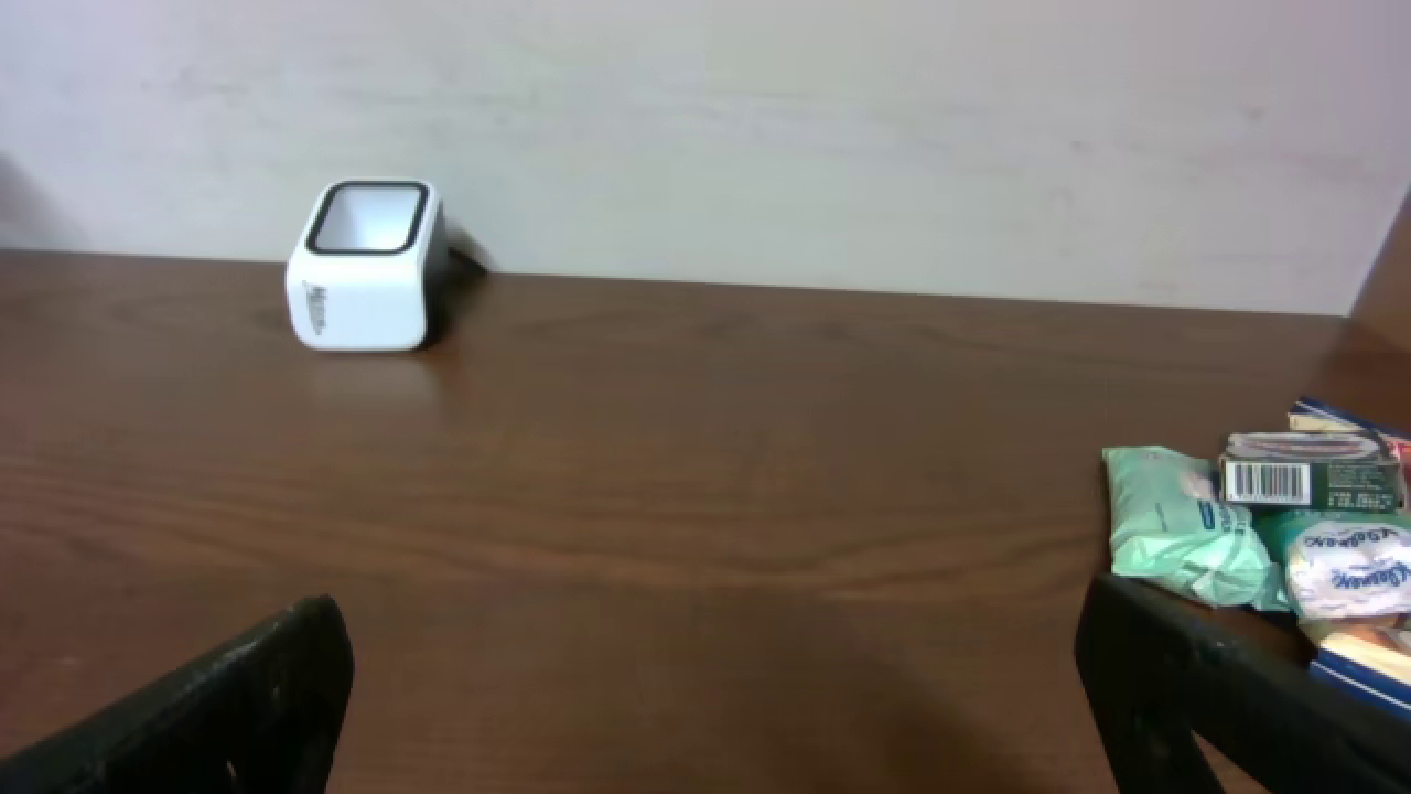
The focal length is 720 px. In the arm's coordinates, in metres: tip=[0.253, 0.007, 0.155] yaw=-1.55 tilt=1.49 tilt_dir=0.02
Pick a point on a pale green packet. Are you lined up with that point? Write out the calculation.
Pale green packet: at (1187, 543)
Where the gripper would land if lowered straight down: below the picture
Gap right in the picture ≈ 0.223 m
Gap up in the picture ≈ 0.182 m
Picture right, in the arm's axes = (cos(yaw), sin(yaw)) = (cos(-1.55), sin(-1.55)) = (0.021, -1.000)
Picture up, in the arm's axes = (-sin(yaw), cos(yaw)) = (1.000, 0.021)
Move = gap right × picture right + gap up × picture up = 0.223 × (0.021, -1.000) + 0.182 × (1.000, 0.021) = (0.187, -0.219) m
New position = tip + move = (0.253, 0.007) + (0.187, -0.219) = (0.440, -0.212) m
Distance to move = √(0.187² + (-0.219)²) = 0.288 m
Lined up (within 0.02 m)? 0.288 ≥ 0.02, so no
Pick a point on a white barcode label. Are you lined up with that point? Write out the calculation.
White barcode label: at (1262, 484)
Where the gripper would land if lowered straight down: below the picture
Gap right in the picture ≈ 0.266 m
Gap up in the picture ≈ 0.207 m
Picture right, in the arm's axes = (cos(yaw), sin(yaw)) = (cos(-1.55), sin(-1.55)) = (0.021, -1.000)
Picture up, in the arm's axes = (-sin(yaw), cos(yaw)) = (1.000, 0.021)
Move = gap right × picture right + gap up × picture up = 0.266 × (0.021, -1.000) + 0.207 × (1.000, 0.021) = (0.213, -0.262) m
New position = tip + move = (0.253, 0.007) + (0.213, -0.262) = (0.466, -0.255) m
Distance to move = √(0.213² + (-0.262)²) = 0.338 m
Lined up (within 0.02 m)? 0.338 ≥ 0.02, so no
